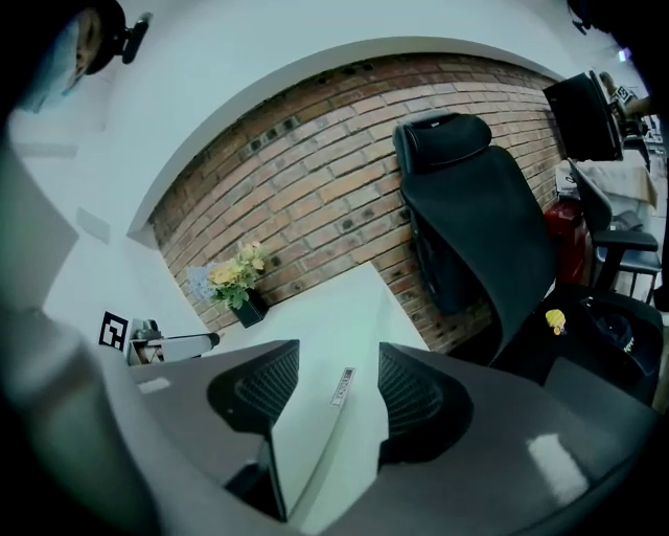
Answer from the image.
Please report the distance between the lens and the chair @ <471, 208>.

29.1 cm.

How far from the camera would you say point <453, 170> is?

32.3 cm.

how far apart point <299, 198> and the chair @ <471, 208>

48.8 cm.

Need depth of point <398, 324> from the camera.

22.2 cm.

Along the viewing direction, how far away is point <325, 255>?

53.8 cm.

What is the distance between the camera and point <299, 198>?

48.7 cm.

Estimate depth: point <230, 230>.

52.0 cm.

